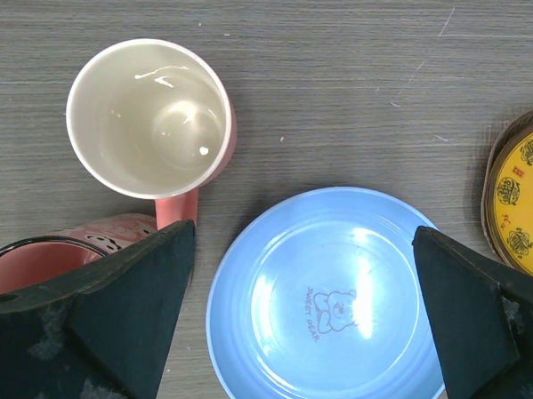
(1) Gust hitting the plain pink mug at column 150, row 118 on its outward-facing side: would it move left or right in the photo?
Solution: right
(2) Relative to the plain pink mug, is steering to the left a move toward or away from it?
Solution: toward
